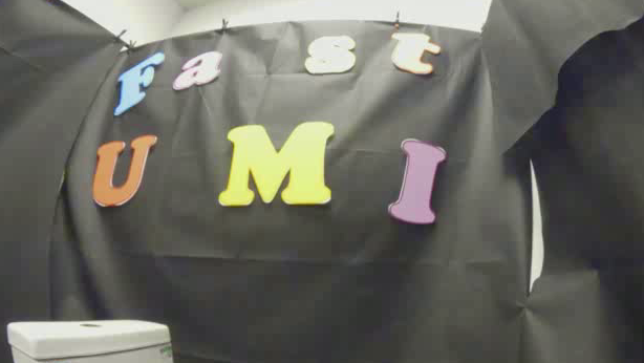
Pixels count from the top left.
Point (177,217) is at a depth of 46.1 in.
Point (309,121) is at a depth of 47.8 in.
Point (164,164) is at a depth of 49.0 in.
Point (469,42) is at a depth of 49.9 in.
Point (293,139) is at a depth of 46.9 in.
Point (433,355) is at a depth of 34.5 in.
